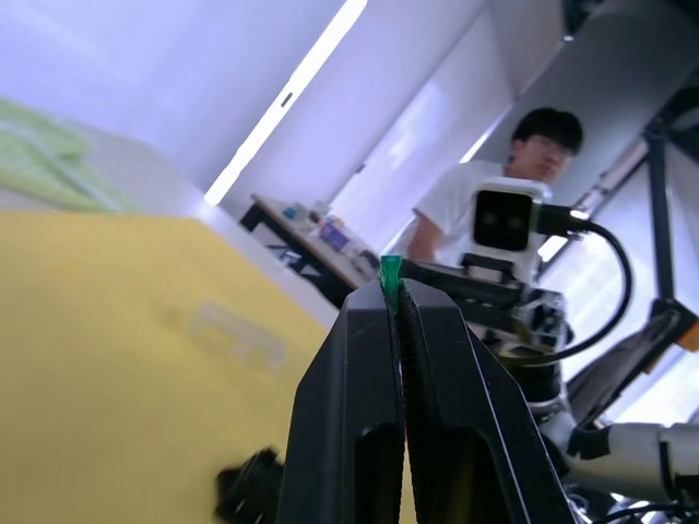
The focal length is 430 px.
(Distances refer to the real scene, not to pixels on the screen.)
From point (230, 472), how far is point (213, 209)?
0.597 meters

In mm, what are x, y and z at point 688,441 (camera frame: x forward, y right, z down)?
(352, 283, 151)

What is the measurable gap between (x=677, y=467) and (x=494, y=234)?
26.1 cm

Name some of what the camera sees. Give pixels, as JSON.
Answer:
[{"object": "person", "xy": [468, 207]}, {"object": "clear cover", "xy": [233, 329]}]

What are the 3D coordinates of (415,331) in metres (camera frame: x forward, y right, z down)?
(0.075, 0.012, 0.012)

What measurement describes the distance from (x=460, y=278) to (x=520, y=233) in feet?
0.177

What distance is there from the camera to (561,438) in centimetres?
38.5

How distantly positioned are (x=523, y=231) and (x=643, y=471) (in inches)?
10.08

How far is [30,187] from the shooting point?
41.6 centimetres

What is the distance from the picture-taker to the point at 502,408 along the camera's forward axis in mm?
62

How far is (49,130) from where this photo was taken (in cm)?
53.2

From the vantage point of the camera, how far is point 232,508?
0.826ft

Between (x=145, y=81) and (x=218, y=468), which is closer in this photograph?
(x=218, y=468)

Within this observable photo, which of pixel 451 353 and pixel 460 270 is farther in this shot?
pixel 460 270

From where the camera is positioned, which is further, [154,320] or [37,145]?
[37,145]

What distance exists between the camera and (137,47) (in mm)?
840

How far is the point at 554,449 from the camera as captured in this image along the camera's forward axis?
0.384 m

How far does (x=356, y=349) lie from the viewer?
6.7 cm
